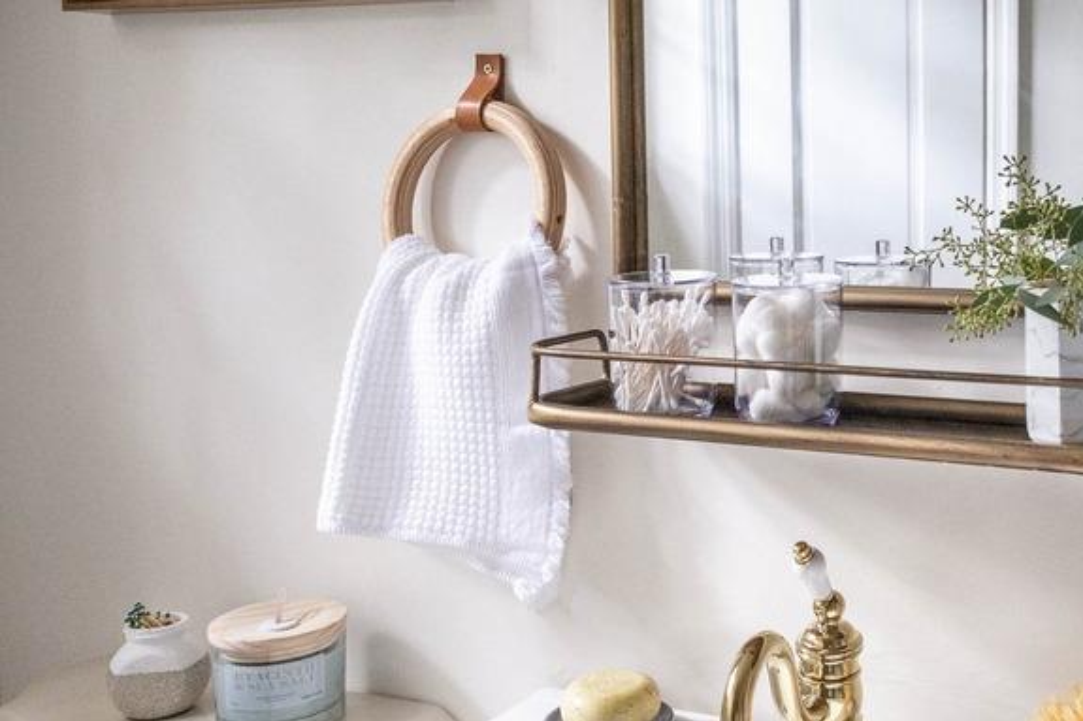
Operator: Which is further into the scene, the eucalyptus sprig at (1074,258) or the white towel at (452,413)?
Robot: The white towel.
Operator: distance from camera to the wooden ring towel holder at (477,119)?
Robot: 186.9 cm.
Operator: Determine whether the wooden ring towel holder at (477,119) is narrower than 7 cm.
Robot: No.
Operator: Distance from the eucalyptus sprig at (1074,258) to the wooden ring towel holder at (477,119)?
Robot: 57.0 cm.
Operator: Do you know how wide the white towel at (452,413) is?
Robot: 18.7 cm.
